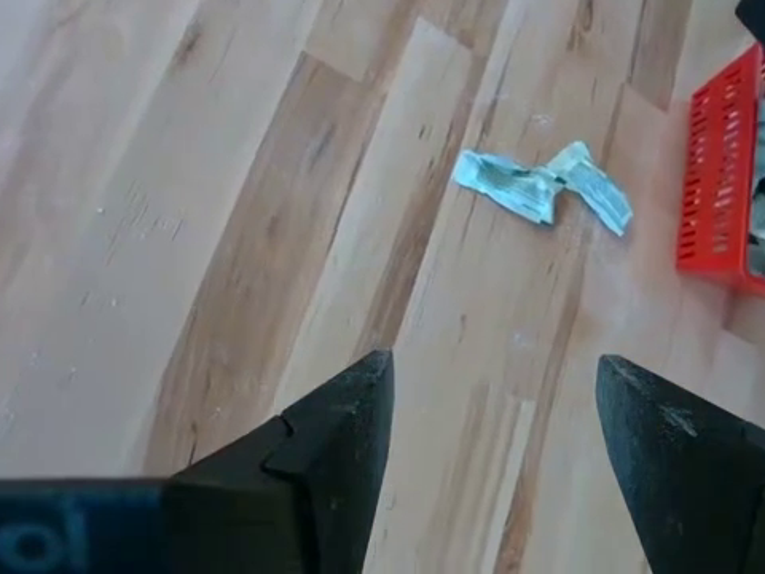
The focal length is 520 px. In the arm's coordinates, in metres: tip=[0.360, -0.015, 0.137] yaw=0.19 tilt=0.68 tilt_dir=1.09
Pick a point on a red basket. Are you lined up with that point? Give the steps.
Red basket: pixel (713, 241)
Spot straight below the gripper: (340, 380)
Gap right in the image ≈ 0.210 m
Gap up in the image ≈ 0.080 m
Image right, in the arm's axes = (cos(yaw), sin(yaw)) = (cos(0.19), sin(0.19)) = (0.982, 0.189)
Image up, in the arm's axes = (-sin(yaw), cos(yaw)) = (-0.189, 0.982)
Move = gap right × image right + gap up × image up = 0.210 × (0.982, 0.189) + 0.080 × (-0.189, 0.982) = (0.191, 0.118) m
Target = tip + move = (0.360, -0.015) + (0.191, 0.118) = (0.551, 0.103) m
Length of the move = √(0.191² + 0.118²) = 0.225 m
Lined up (within 0.02 m)? 0.225 ≥ 0.02, so no
